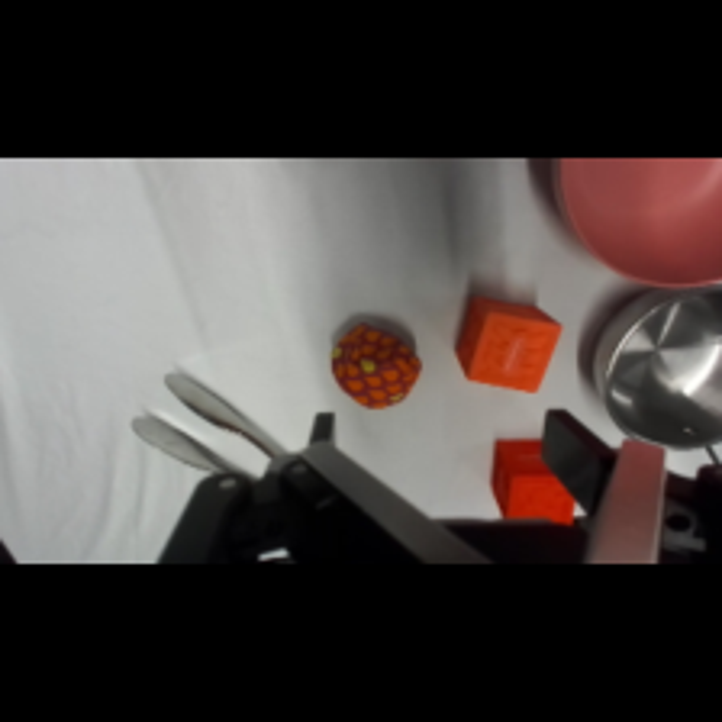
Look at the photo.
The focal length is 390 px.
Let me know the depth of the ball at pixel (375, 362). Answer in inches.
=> approx. 11.9 inches
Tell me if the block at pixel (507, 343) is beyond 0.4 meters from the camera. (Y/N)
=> N
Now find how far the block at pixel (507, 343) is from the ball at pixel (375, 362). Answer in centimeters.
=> approx. 9.9 centimeters
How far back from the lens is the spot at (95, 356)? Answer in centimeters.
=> approx. 35.7 centimeters
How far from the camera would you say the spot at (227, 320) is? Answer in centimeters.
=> approx. 33.9 centimeters
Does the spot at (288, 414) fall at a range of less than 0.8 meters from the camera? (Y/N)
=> Y
